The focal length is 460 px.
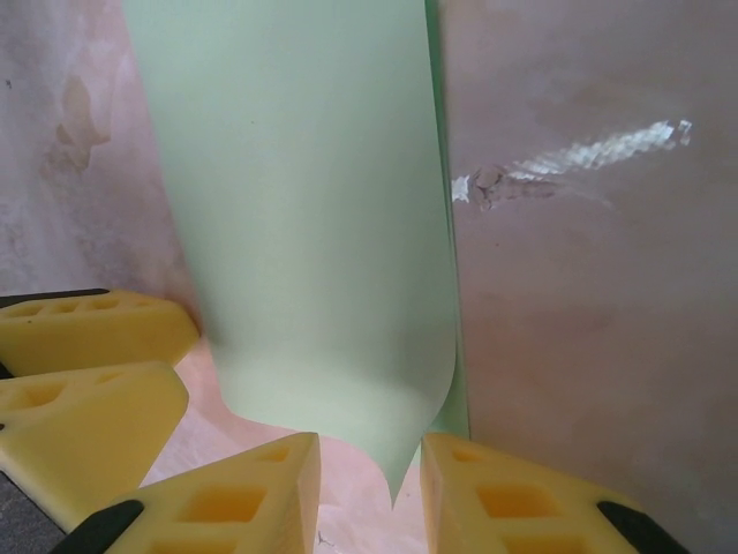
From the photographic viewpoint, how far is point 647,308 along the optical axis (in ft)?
0.21

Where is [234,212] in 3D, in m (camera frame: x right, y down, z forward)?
(-0.036, -0.018, 0.119)

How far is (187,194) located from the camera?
0.430 feet

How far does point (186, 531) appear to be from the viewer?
0.06 metres

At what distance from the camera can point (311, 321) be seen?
11.3 cm

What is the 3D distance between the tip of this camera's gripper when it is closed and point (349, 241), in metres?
0.04

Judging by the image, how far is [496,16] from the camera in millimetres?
66

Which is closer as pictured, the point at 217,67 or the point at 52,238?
the point at 217,67

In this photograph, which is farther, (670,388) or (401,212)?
(401,212)

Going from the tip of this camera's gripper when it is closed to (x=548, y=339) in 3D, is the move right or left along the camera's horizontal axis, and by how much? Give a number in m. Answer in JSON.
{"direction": "right", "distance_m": 0.029}

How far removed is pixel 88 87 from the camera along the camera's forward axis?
149 mm

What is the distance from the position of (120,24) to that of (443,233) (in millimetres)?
114

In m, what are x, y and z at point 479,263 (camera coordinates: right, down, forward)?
(0.019, -0.003, 0.079)

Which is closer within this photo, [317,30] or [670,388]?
[670,388]

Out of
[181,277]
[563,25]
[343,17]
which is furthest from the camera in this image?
[181,277]

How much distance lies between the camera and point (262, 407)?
141mm

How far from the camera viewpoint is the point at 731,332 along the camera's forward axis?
0.06 metres

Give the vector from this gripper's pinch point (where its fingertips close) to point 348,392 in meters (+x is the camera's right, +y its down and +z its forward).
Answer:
(-0.006, -0.008, 0.019)

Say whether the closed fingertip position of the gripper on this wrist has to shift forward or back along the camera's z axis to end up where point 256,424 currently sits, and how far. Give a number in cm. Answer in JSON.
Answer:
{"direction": "forward", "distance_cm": 5.4}

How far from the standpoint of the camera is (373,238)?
3.65 inches

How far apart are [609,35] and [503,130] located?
0.02m

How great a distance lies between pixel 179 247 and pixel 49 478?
74mm

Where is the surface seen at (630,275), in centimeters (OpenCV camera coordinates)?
(3.8, -0.1, 6.5)

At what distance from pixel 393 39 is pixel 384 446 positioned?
0.09m

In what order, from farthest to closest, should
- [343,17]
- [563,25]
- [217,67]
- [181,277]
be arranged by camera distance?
1. [181,277]
2. [217,67]
3. [343,17]
4. [563,25]

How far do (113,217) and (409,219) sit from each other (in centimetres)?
13.1

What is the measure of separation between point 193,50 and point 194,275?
64mm
